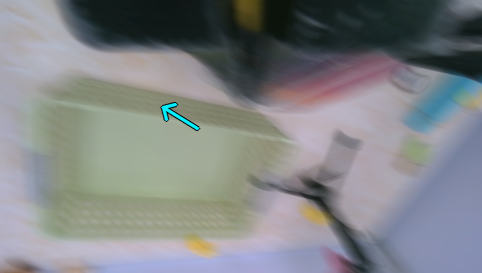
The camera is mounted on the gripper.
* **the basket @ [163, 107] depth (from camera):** 284mm
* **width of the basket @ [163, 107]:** 299mm
